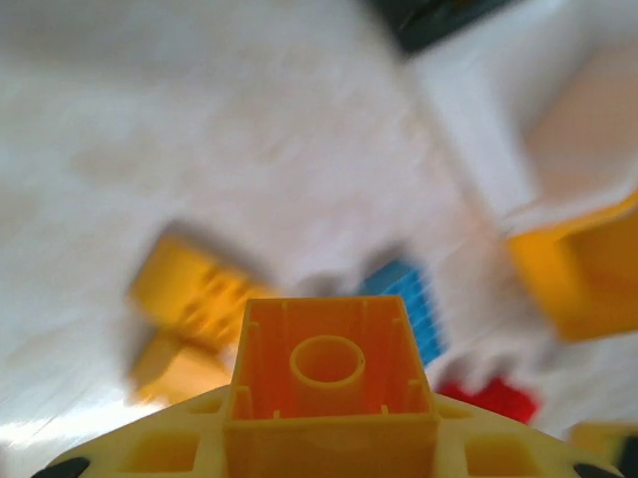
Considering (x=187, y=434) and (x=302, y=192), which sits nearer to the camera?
(x=187, y=434)

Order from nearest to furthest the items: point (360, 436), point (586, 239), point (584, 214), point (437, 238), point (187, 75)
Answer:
point (360, 436) → point (187, 75) → point (584, 214) → point (437, 238) → point (586, 239)

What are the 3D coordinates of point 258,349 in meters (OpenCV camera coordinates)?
(-0.011, 0.021, 0.084)

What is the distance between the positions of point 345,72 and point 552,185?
0.441 feet

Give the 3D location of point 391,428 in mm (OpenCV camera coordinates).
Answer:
(10, 26, 62)

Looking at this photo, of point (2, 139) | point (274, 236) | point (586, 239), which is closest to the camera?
point (2, 139)

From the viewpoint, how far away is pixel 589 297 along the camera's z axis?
0.324 m

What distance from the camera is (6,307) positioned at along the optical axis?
0.170 m

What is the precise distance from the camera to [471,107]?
224 mm

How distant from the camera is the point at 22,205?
166mm

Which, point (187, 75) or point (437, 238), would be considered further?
point (437, 238)

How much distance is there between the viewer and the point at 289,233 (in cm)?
22.5

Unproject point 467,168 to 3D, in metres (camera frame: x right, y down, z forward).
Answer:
(0.083, -0.039, 0.252)

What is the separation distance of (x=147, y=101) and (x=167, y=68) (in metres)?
0.016

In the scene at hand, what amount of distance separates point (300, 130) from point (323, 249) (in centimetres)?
6.2

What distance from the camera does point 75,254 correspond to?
7.03 inches

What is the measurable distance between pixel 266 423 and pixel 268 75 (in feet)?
0.569

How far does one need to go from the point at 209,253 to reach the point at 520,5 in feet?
0.548

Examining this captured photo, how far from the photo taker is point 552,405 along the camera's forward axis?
394 mm

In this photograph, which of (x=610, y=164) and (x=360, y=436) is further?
(x=610, y=164)

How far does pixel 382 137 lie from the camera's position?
0.792 ft

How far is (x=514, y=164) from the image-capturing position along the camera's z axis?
24.5 centimetres

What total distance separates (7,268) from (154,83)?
8.9 cm
